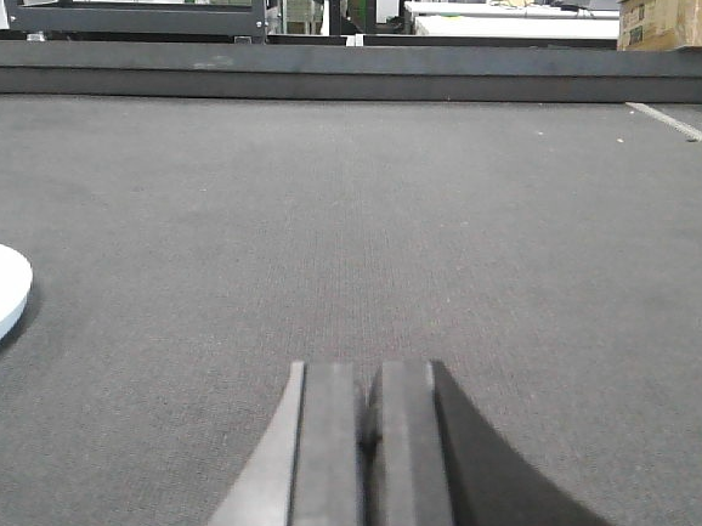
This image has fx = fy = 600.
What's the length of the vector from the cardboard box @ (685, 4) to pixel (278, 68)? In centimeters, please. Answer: About 59.6 centimeters.
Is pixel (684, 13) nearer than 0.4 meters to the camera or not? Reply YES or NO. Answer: NO.
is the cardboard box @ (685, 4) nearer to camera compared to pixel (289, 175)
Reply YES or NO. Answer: NO.
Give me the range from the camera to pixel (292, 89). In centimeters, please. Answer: About 91.8 centimeters.
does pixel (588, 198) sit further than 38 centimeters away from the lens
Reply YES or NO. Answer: YES.
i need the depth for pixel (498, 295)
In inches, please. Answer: About 16.5 inches.
